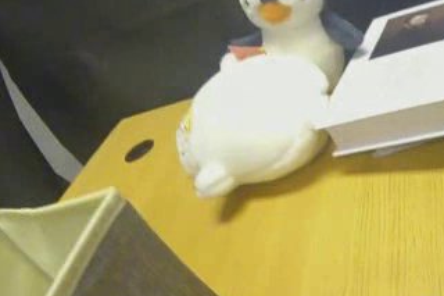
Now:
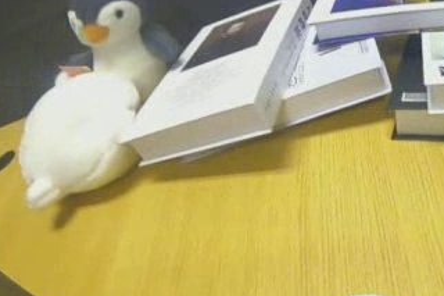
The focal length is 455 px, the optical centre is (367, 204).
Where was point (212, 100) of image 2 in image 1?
[422, 90]
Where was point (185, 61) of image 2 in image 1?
[369, 51]
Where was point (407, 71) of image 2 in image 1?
out of view
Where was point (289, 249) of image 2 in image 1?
out of view
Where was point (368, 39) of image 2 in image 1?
out of view
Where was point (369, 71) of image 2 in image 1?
out of view
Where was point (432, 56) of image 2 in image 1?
out of view
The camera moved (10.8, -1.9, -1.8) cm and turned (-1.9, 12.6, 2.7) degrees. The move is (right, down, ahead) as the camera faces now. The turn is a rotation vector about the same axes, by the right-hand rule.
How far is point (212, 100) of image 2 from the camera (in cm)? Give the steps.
Match in image 1: (422, 90)
Lens distortion: too large to triangulate
Estimated depth ≈ 39.3 cm
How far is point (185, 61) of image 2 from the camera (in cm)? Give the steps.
Match in image 1: (369, 51)
Lens distortion: too large to triangulate
Estimated depth ≈ 51.0 cm
